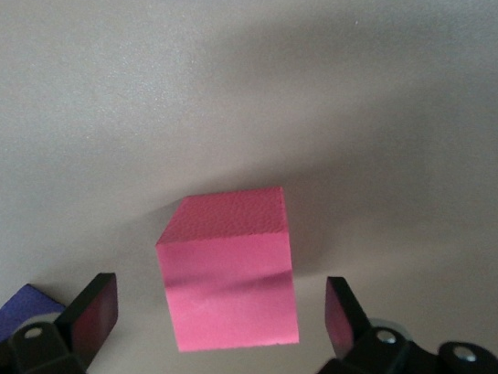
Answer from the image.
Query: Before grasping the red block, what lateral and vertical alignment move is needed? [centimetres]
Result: 0.3 centimeters to the right / 0.8 centimeters up
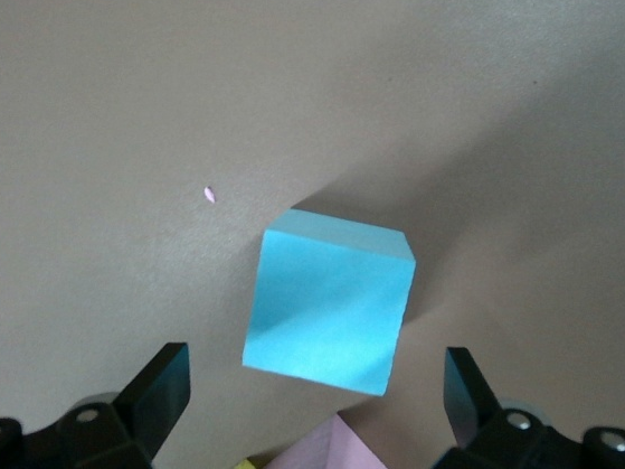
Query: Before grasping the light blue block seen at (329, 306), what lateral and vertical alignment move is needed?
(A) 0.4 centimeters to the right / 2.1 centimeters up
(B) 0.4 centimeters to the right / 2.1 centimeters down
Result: A
